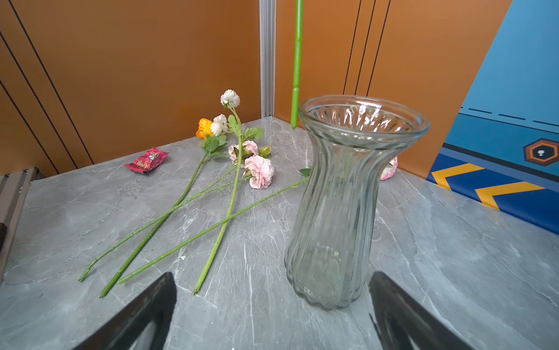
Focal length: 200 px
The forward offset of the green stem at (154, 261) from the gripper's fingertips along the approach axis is 5.1 in.
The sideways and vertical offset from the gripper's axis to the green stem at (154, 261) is 6.4 in left and 5.6 in down.
